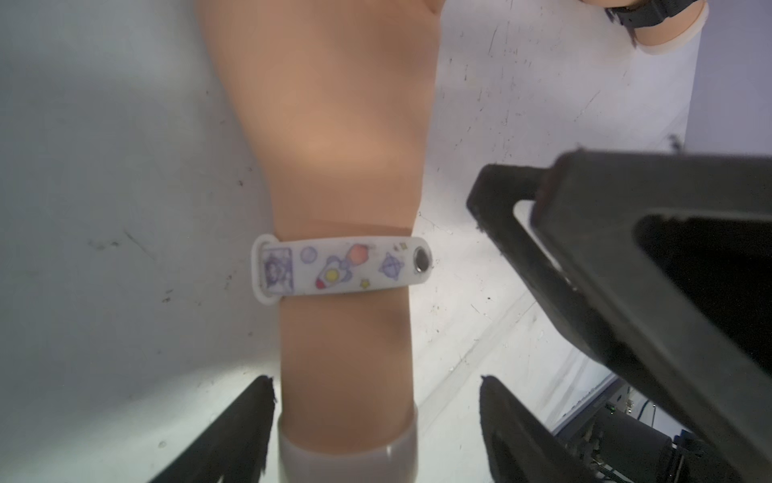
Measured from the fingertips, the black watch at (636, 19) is 33.9 cm away.
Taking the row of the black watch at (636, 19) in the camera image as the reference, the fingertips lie below it.
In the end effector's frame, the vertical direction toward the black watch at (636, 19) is up.
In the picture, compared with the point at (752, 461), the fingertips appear higher.
